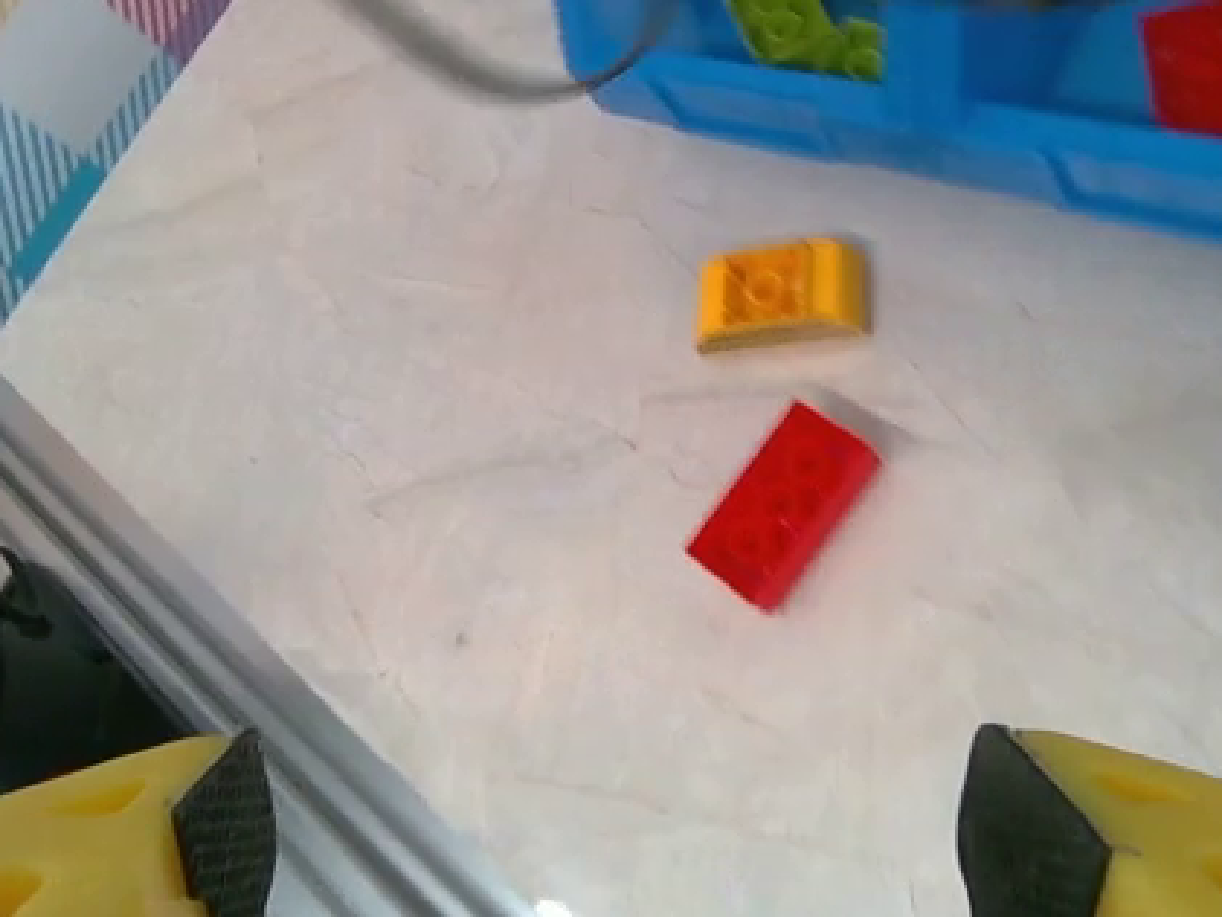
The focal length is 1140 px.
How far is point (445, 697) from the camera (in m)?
0.427
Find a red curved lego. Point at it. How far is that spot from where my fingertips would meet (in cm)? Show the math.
Where the fingertips would meet: at (614, 793), depth: about 9.3 cm
Red curved lego: at (814, 468), depth: about 37.2 cm
Forward = object depth - fingertip depth = 37.2 - 9.3 = 27.9 cm
Right of the fingertips: about 7.0 cm
Down from the fingertips: about -0.1 cm
Total distance = sqrt(forward^2 + right^2 + down^2) = sqrt(27.9^2 + 7.0^2 + (-0.1)^2) = 28.8 cm
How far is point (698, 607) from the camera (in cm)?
39.3
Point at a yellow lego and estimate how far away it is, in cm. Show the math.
Position in the image: (799, 288)
Opposite edges: (701, 302), (865, 282)
Span in pixels = sqrt((865 - 701)^2 + (302 - 282)^2) = 165 px
Real span: about 5.9 cm
Distance = focal length * real span / span in pixels = 1140 * 5.9 / 165 = 40.8 cm
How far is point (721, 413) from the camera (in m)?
0.420
